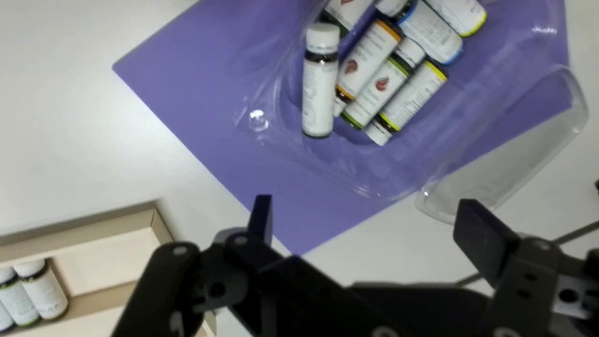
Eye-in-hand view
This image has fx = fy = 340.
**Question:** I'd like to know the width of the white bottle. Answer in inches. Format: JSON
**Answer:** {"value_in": 0.9}

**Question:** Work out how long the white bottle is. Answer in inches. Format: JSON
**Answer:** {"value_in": 3.2}

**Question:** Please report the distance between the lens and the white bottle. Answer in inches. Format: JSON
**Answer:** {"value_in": 9.4}

